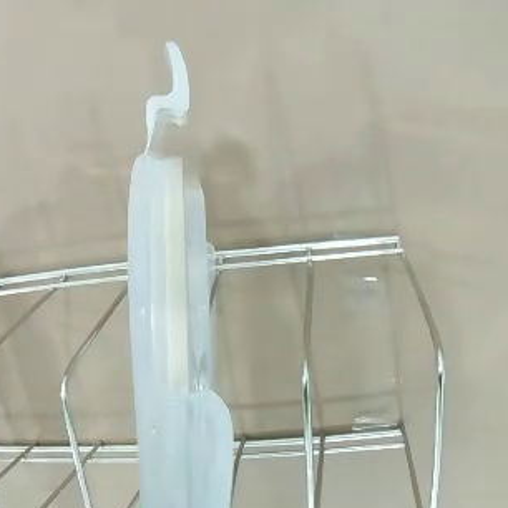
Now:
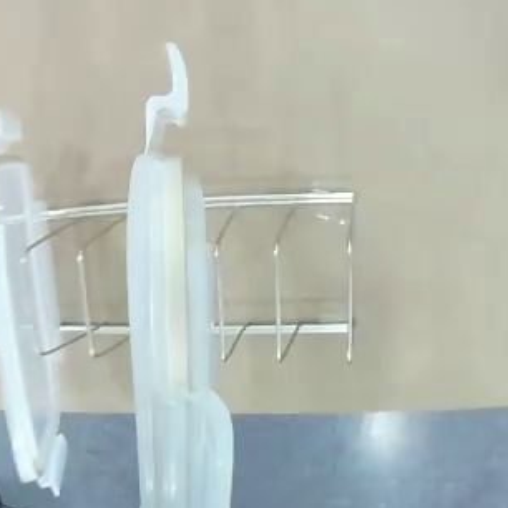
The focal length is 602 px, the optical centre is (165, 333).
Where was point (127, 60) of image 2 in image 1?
[34, 55]
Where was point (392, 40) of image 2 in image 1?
out of view
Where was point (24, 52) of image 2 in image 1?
out of view
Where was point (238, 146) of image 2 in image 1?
[217, 176]
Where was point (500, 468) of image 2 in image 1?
out of view
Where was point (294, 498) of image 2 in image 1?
out of view
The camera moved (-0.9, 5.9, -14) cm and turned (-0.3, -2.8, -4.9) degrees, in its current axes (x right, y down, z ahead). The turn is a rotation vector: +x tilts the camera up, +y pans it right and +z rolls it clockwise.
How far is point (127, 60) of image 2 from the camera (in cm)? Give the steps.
Same point in image 1: (34, 55)
Lens distortion: too large to triangulate
Estimated depth ≈ 38.4 cm
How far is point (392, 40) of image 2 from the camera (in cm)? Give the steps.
Same point in image 1: out of view, so can't triangulate
Estimated depth ≈ 32.8 cm
